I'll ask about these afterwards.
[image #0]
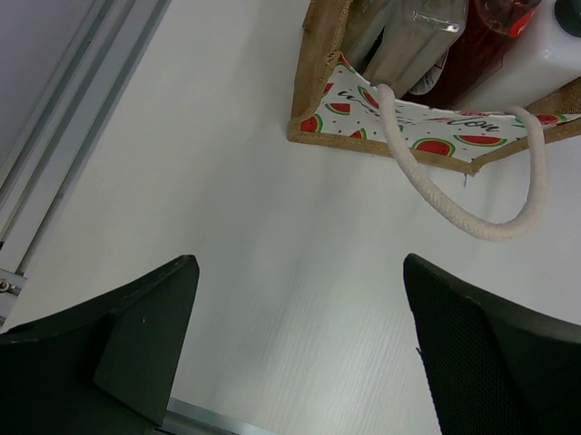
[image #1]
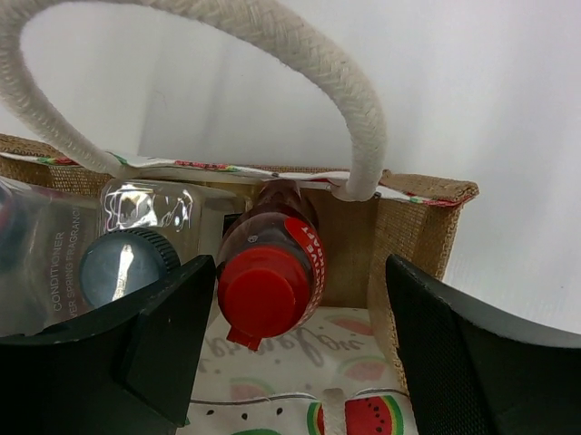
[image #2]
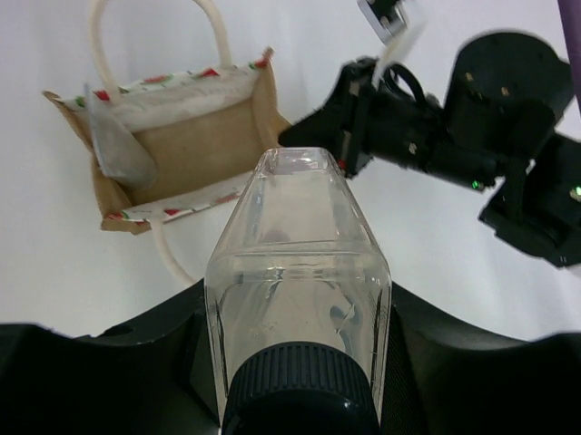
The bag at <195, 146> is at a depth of 48.7 centimetres.
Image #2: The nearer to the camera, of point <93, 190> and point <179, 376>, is point <179, 376>.
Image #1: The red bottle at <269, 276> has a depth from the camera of 10.6 centimetres.
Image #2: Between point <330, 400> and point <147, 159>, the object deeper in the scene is point <147, 159>.
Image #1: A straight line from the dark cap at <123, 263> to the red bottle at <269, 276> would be 5.7 centimetres long.
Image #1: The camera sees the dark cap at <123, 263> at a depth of 12.7 centimetres.
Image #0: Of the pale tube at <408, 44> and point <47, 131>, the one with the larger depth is point <47, 131>.
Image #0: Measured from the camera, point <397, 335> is 36.9 centimetres away.
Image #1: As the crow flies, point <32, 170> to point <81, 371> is 14.3 centimetres.
